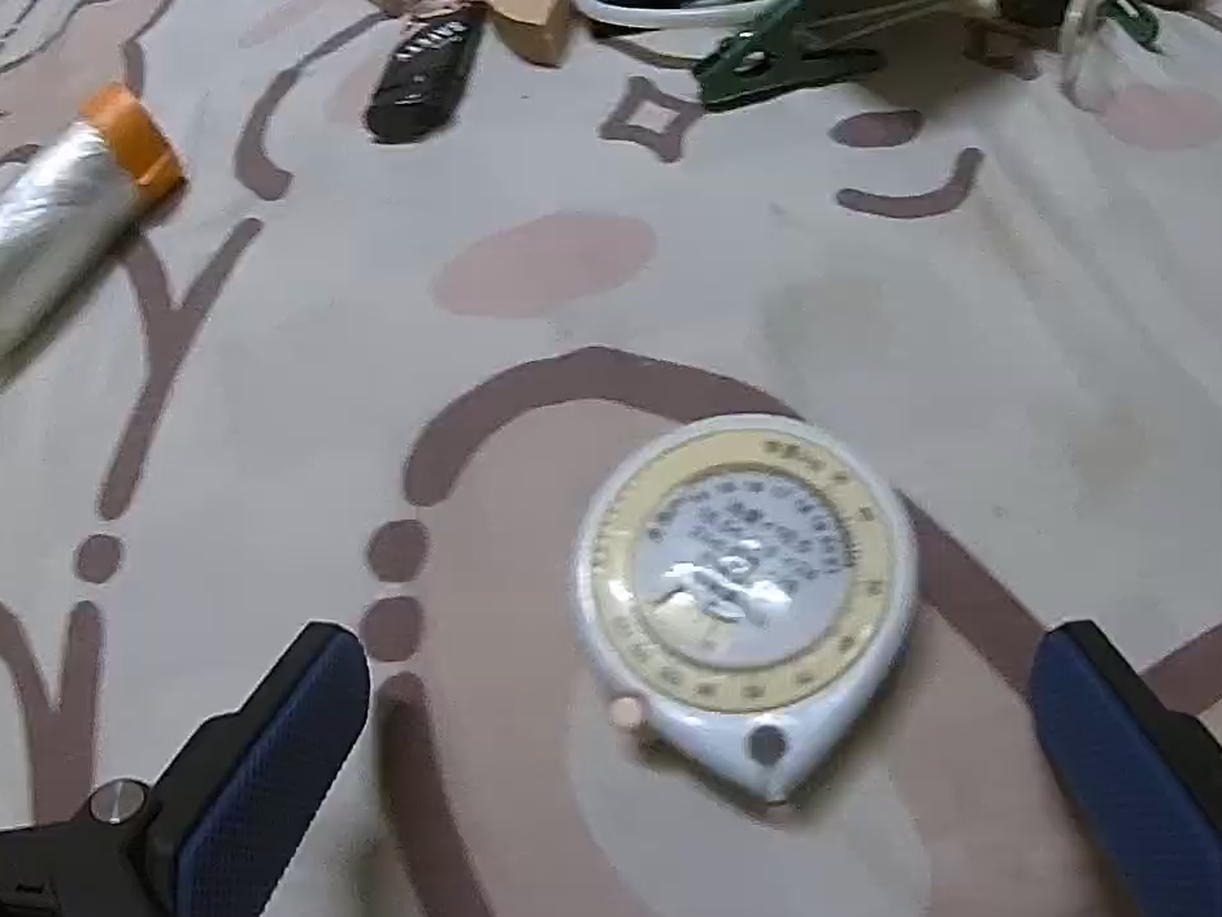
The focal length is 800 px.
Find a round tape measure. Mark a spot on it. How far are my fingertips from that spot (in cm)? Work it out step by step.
Where the fingertips would meet: pixel (691, 611), depth ~ 13.1 cm
Round tape measure: pixel (740, 564), depth ~ 11.5 cm
Forward = object depth - fingertip depth = 11.5 - 13.1 = -1.6 cm
Right of the fingertips ~ 0.7 cm
Down from the fingertips ~ -1.1 cm
Total distance = sqrt(forward**2 + right**2 + down**2) = sqrt((-1.6)**2 + 0.7**2 + (-1.1)**2) = 2.1 cm
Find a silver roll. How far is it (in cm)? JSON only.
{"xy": [20, 253], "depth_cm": 16.7}
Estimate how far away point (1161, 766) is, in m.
0.07
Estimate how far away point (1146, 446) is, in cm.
13.0
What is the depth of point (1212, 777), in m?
0.07
